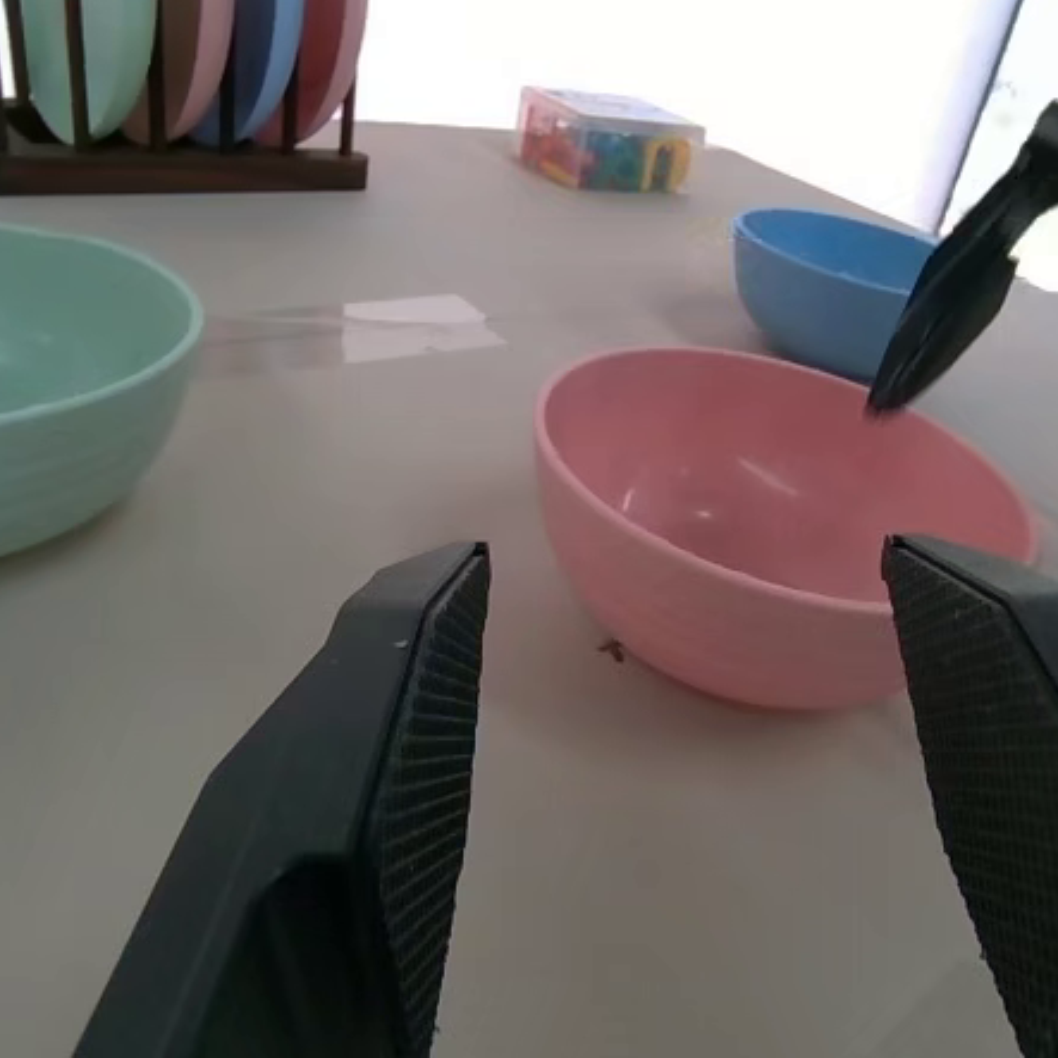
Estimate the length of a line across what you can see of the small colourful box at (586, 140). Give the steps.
Real size ≈ 13.3 cm
Endpoints: (522, 135), (694, 150)
Size in pixels = √((694 − 522)² + (150 − 135)²) = 173 px
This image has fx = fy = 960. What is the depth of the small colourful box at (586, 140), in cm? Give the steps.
Depth = focal length × real size ÷ size in pixels = 960 × 13.3 ÷ 173 = 73.8 cm
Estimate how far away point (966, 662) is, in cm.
8.3
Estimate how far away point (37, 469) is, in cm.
21.7
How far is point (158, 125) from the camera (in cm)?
51.0
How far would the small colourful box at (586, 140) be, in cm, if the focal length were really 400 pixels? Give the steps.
Depth = focal length × real size ÷ size in pixels = 400 × 13.3 ÷ 173 = 30.8 cm
